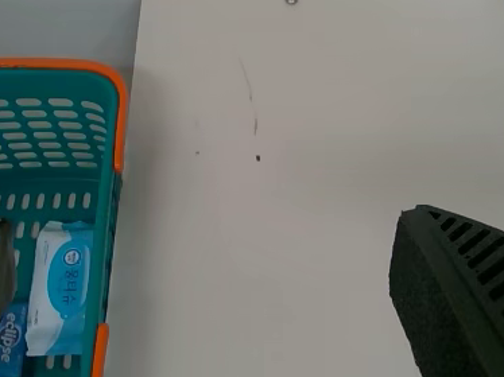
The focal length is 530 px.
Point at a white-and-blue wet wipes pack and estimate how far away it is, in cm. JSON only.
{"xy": [64, 247], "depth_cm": 55.7}
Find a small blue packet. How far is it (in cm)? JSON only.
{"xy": [6, 348], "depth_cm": 53.3}
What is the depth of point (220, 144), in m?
0.507
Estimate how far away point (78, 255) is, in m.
0.551
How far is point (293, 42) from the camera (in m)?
0.563
